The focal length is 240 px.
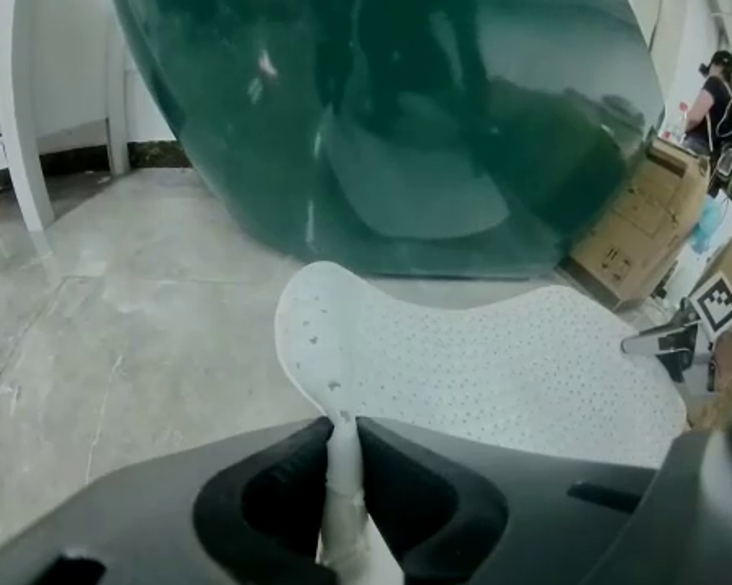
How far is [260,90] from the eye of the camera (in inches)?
7.19

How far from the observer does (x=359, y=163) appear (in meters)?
0.25

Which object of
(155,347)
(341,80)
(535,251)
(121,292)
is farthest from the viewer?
(535,251)

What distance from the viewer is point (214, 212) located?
0.45 meters

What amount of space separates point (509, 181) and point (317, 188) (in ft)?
0.84

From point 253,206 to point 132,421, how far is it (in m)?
0.29

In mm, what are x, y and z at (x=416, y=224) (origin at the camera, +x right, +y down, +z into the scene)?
(70, -93, 330)

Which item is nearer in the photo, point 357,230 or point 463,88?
point 463,88

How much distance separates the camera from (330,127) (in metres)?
0.21

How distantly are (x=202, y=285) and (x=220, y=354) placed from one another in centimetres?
11.9

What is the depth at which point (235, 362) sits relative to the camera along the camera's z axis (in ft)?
0.73

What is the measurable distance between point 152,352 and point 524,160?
19.57 inches

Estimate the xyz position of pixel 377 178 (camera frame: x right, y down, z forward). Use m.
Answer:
(0.014, -0.130, 0.267)

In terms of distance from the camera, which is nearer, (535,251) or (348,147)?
(348,147)

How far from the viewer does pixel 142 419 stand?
149 mm

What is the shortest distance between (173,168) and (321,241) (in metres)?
0.70

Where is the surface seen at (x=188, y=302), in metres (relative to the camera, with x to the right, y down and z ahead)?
(-0.220, 0.011, 0.260)

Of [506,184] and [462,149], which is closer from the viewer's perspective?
[462,149]

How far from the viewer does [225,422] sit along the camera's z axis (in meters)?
0.17

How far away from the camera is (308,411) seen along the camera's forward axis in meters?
0.21

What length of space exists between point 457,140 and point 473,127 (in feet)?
0.08

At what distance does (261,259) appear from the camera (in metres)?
0.36

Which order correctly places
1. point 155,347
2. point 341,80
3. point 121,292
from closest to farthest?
point 341,80
point 155,347
point 121,292
